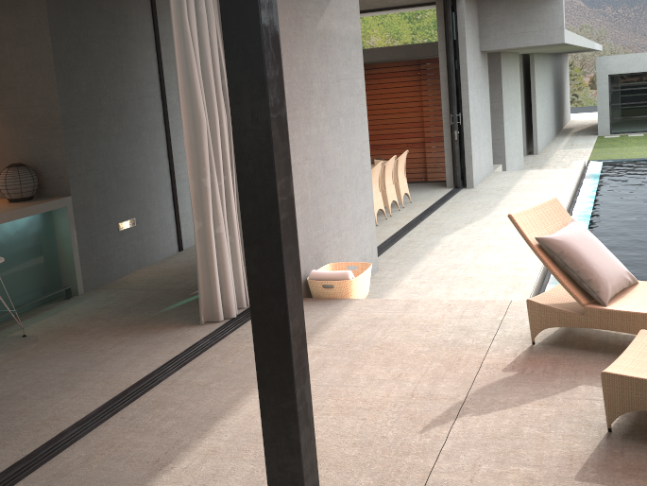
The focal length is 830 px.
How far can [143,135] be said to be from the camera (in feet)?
28.1

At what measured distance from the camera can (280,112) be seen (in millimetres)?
2396

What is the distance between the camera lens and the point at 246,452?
4.06 m

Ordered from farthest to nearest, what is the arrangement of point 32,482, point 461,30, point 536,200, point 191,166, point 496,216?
point 461,30, point 536,200, point 496,216, point 191,166, point 32,482

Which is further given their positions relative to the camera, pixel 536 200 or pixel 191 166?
pixel 536 200

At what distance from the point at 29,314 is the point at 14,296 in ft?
0.64

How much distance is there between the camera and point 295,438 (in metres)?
2.52

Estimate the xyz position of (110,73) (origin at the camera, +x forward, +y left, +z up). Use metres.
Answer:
(8.02, 2.07, 1.65)

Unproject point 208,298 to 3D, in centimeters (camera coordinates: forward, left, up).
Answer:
(627, 87, -41)

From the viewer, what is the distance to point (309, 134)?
705cm

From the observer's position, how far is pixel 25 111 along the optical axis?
742 centimetres

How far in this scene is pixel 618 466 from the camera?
143 inches

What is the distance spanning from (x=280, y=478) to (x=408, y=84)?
17170 millimetres

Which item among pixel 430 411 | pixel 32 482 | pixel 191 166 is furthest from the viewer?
pixel 191 166

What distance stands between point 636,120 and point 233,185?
2613 cm

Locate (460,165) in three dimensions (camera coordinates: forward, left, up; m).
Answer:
(14.59, -2.39, 1.35)

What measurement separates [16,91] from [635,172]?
11.1m

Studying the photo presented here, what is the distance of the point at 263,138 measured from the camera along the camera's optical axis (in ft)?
7.71

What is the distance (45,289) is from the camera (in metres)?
7.37

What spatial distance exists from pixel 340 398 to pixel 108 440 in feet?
4.14

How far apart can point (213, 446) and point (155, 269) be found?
444 cm

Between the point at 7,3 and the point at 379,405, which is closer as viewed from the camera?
the point at 379,405

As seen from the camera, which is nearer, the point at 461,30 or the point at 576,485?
the point at 576,485
